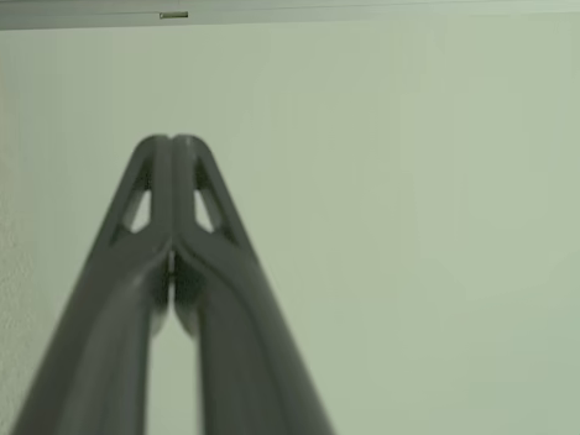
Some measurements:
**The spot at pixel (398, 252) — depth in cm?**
96 cm

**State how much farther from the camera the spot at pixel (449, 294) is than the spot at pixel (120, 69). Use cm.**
29 cm

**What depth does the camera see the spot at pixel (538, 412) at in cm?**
124 cm

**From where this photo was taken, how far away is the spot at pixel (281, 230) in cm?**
92 cm

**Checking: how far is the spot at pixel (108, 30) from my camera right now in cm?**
70 cm

